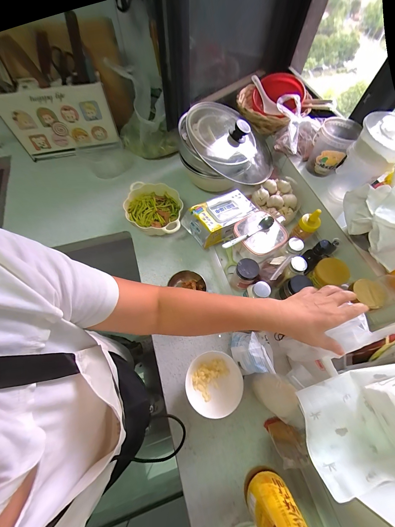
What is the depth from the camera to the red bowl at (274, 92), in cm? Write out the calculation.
Opposite edges: (253, 94), (306, 94)
Actual size across the view: about 19.3 cm
Apparent size = 306 - 253 = 53 px
Focal length: about 210 px
Distance from the camera = focal length * actual size / apparent size = 210 * 19.3 / 53 = 76.5 cm
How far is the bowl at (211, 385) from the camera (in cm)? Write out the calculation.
Opposite edges: (215, 350), (215, 419)
Actual size across the view: about 16.3 cm
Apparent size = 419 - 350 = 69 px
Distance from the camera = focal length * actual size / apparent size = 210 * 16.3 / 69 = 49.6 cm
